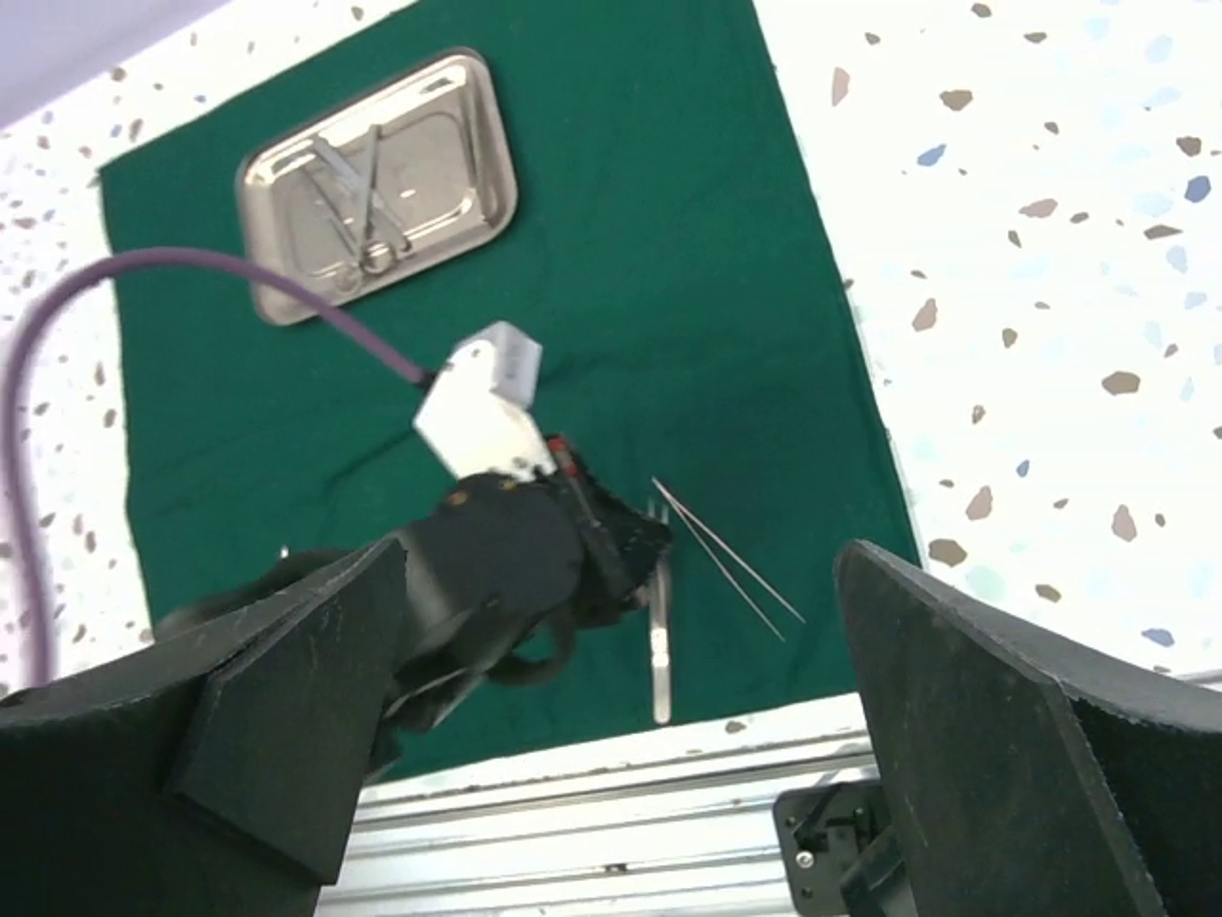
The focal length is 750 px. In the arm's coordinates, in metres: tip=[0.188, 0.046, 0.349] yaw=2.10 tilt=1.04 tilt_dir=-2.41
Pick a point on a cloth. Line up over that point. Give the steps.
Cloth: pixel (663, 256)
Going straight down, the gripper lands at: (798, 567)
Gap right in the image ≈ -0.083 m
Gap up in the image ≈ 0.210 m
Image right, in the arm's axes = (cos(yaw), sin(yaw)) = (cos(2.10), sin(2.10)) = (-0.505, 0.863)
Image up, in the arm's axes = (-sin(yaw), cos(yaw)) = (-0.863, -0.505)
Move = gap right × image right + gap up × image up = -0.083 × (-0.505, 0.863) + 0.210 × (-0.863, -0.505) = (-0.139, -0.178) m
New position = tip + move = (0.188, 0.046) + (-0.139, -0.178) = (0.049, -0.132) m
Distance to move = √((-0.139)² + (-0.178)²) = 0.226 m
Lined up already (within 0.02 m)? 0.226 ≥ 0.02, so no
